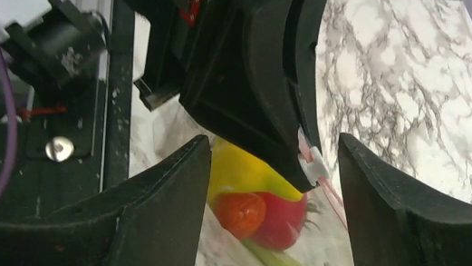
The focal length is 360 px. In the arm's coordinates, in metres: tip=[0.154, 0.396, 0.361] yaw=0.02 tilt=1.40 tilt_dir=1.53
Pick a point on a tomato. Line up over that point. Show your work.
Tomato: pixel (240, 211)
Spot straight below the gripper: (221, 209)
Gap right in the picture ≈ 0.014 m
Gap up in the picture ≈ -0.001 m
Picture right, in the arm's axes = (cos(yaw), sin(yaw)) = (cos(0.02), sin(0.02)) = (1.000, 0.020)
Picture up, in the arm's axes = (-sin(yaw), cos(yaw)) = (-0.020, 1.000)
Move = gap right × picture right + gap up × picture up = 0.014 × (1.000, 0.020) + (-0.001) × (-0.020, 1.000) = (0.014, -0.001) m
Target = tip + move = (0.154, 0.396) + (0.014, -0.001) = (0.168, 0.395) m
Length of the move = √(0.014² + (-0.001)²) = 0.014 m
Already lined up (within 0.02 m)? 0.014 < 0.02, so yes
